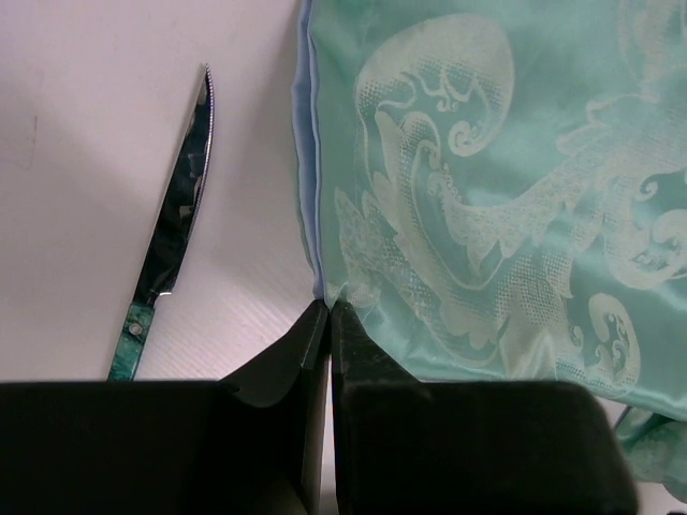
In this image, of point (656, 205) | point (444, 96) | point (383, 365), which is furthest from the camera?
point (656, 205)

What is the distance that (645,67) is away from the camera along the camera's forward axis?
239 millimetres

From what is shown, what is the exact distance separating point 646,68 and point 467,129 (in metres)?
0.117

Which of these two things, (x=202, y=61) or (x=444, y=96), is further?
(x=444, y=96)

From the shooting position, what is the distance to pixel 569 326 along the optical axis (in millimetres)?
265

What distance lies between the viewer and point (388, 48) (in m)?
0.205

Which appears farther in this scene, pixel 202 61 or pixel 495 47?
pixel 495 47

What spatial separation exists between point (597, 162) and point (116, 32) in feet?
0.864

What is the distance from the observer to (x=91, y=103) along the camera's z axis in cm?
18.8

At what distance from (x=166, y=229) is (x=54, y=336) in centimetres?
7.6

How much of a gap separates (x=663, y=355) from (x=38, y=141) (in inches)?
15.36

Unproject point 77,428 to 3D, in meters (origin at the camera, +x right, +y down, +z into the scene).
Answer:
(-0.021, 0.013, 0.032)

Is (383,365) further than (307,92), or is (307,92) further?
(307,92)

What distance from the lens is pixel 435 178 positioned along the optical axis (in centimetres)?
22.1

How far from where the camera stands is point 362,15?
0.198 meters

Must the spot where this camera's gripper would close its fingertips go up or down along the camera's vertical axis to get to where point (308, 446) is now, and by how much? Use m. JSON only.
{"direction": "down", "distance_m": 0.022}

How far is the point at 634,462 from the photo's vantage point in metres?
0.327

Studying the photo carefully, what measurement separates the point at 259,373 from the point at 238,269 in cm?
14.3

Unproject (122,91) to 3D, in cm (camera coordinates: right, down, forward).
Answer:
(-10.2, -7.9, 19.0)

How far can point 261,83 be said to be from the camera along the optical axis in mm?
204

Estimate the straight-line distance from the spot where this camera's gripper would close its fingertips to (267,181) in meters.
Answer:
0.093

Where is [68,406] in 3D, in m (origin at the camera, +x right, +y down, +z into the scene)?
(-0.022, 0.011, 0.033)

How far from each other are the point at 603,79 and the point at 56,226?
0.979 feet

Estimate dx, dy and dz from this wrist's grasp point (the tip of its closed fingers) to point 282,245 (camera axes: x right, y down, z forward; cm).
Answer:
(-2.8, -2.6, 7.2)

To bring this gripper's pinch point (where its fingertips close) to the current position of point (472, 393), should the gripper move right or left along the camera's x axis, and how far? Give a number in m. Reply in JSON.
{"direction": "right", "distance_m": 0.016}

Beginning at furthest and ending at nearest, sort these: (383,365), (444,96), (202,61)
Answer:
(444,96) → (202,61) → (383,365)

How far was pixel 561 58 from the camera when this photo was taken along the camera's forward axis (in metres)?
0.227
